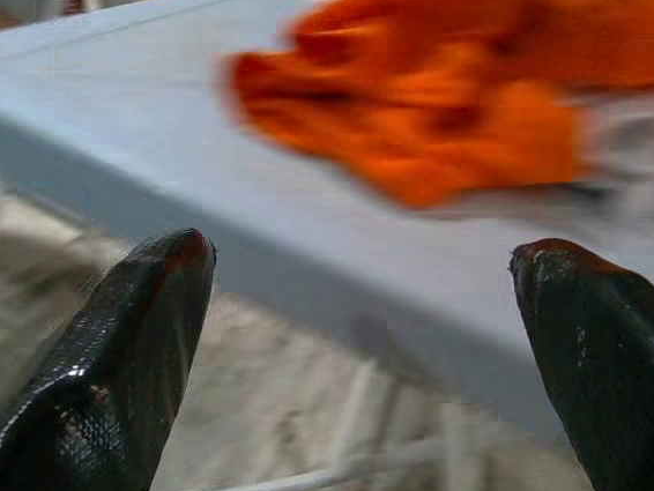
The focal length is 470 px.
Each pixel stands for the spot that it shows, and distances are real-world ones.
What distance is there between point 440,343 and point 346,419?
2.736 feet

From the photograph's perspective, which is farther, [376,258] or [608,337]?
[376,258]

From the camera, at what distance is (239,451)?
85.1 cm

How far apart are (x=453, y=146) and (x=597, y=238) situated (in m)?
0.065

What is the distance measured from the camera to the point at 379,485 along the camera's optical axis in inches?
33.78

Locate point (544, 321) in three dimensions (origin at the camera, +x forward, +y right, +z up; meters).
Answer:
(0.089, 0.041, -0.014)

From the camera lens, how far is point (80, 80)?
0.735ft

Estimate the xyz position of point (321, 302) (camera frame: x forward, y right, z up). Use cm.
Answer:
(17.3, -0.2, -2.1)

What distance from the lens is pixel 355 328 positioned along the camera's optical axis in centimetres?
17.1

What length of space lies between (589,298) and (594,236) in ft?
0.407

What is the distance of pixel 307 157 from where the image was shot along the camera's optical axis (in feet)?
0.690

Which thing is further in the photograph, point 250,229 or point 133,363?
point 250,229

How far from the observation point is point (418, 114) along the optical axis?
0.653 feet

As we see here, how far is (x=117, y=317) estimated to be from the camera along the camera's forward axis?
64 mm

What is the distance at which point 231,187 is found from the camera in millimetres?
185

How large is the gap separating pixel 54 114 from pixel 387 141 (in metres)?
0.145

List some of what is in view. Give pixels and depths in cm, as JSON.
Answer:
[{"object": "pale blue flat table", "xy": [117, 111], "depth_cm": 21.0}, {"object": "blurred crumpled orange cloth", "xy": [452, 87], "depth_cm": 19.5}]

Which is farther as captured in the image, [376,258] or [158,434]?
[376,258]
